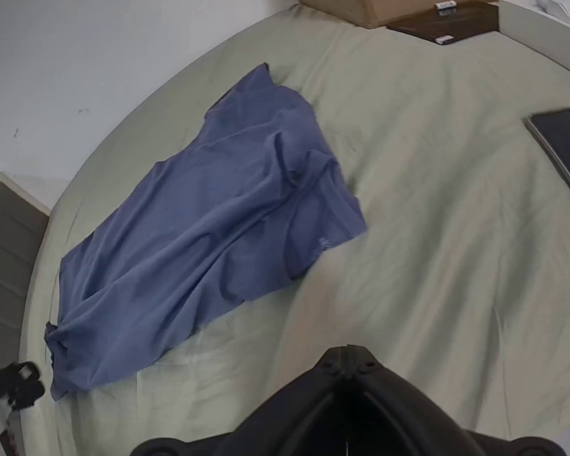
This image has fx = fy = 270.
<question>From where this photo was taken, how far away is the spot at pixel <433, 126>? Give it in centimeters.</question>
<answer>23.0 cm from the camera.</answer>
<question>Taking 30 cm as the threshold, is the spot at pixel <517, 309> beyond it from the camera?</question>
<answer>No</answer>
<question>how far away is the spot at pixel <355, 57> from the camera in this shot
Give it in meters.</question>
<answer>Approximately 0.365 m.</answer>
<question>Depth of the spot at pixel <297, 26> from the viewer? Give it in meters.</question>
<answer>0.586 m.</answer>
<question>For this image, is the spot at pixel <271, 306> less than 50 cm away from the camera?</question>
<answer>Yes</answer>
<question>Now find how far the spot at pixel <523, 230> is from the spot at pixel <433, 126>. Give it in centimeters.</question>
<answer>Around 13.8 cm, point to point.</answer>
